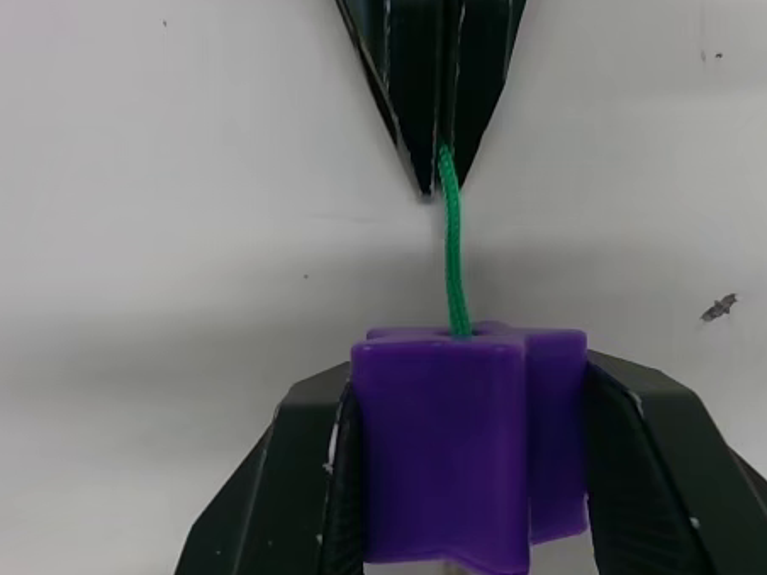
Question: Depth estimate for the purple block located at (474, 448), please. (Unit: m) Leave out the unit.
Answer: 0.082

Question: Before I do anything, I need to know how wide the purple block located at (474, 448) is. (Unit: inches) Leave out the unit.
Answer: 1.2

